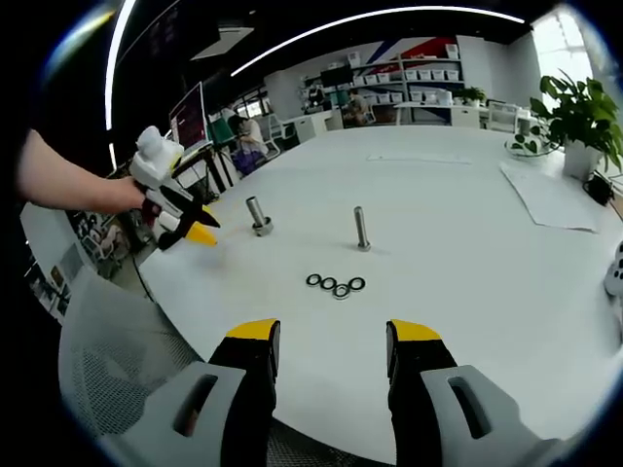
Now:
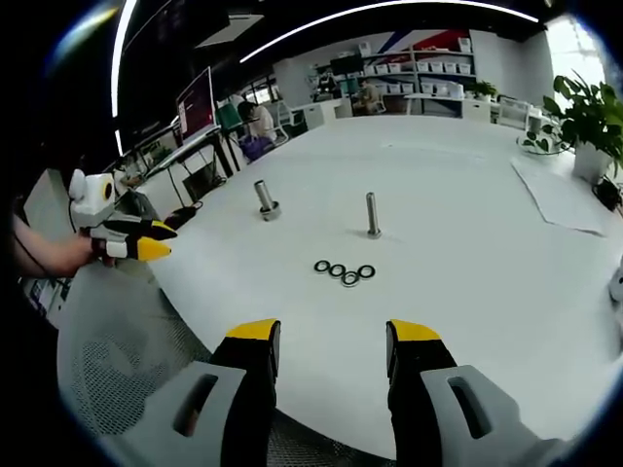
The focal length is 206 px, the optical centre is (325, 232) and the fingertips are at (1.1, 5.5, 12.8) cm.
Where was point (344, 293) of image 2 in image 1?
[336, 305]
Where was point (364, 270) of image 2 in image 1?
[355, 283]
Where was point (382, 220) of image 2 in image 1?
[370, 233]
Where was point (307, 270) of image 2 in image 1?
[299, 284]
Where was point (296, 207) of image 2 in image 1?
[288, 222]
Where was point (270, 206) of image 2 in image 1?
[262, 222]
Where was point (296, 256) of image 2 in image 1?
[289, 271]
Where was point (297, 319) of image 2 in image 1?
[292, 331]
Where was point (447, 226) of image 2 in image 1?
[436, 235]
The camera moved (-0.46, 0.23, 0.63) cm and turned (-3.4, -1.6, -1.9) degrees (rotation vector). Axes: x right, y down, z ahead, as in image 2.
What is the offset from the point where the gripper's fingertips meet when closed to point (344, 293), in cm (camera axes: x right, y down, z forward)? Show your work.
In image 1: (336, 305)
Lens distortion: small
Corrected for the turn = (336, 305) rotated by (3.4, 1.6, 1.9) degrees = (339, 292)
Parallax in x = 339 − 344 = -5 px, too small to triangulate
Estimated depth ≈ 20.4 cm
Right of the camera ≈ 1.9 cm
Down from the camera ≈ 6.2 cm
From the fingertips = (right, down, depth) − fingertips = (1.9, 6.2, 20.4) − (1.1, 5.5, 12.8) = (0.8, 0.7, 7.6) cm
Between the fingers? no
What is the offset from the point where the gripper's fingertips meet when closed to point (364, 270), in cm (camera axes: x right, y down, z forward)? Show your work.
In image 1: (355, 283)
Lens distortion: small
Corrected for the turn = (355, 283) rotated by (3.4, 1.6, 1.9) degrees = (359, 271)
Parallax in x = 359 − 364 = -5 px, too small to triangulate
Estimated depth ≈ 22.1 cm
Right of the camera ≈ 4.3 cm
Down from the camera ≈ 4.2 cm
From the fingertips = (right, down, depth) − fingertips = (4.3, 4.2, 22.1) − (1.1, 5.5, 12.8) = (3.2, -1.3, 9.3) cm
Between the fingers? no
